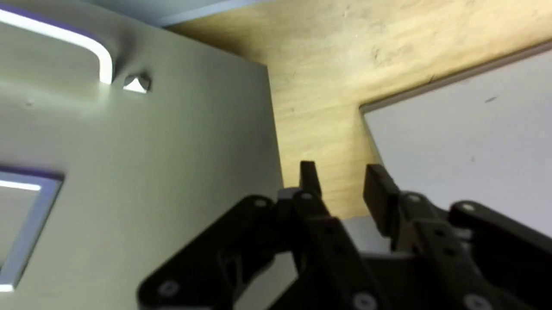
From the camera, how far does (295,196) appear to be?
0.131m

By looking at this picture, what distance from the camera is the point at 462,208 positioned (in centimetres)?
12.1

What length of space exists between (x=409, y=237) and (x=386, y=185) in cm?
3.8

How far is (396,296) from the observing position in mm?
81

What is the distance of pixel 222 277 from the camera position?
9.5cm

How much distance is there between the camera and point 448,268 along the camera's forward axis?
3.17 inches

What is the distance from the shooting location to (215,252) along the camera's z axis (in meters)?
0.096

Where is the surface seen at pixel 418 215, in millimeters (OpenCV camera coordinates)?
(53, 22, 118)

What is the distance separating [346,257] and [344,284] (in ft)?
0.045

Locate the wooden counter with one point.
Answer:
(319, 99)

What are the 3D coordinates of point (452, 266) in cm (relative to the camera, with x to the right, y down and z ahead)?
(4.5, 2.8, 8.2)

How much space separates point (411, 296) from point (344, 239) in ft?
0.076

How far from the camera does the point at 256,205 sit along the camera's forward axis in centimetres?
12.5

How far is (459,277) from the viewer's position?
7.6cm

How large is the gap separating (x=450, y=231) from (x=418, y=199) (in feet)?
0.100
